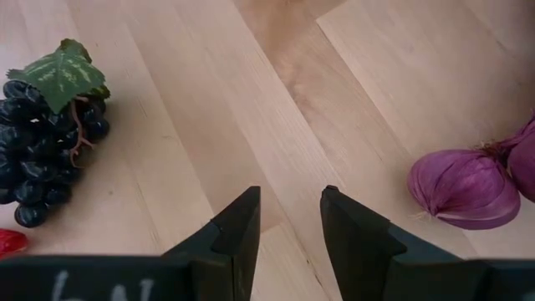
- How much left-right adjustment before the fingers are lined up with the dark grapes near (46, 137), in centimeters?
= left: 16.6
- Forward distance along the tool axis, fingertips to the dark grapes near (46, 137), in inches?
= 3.3
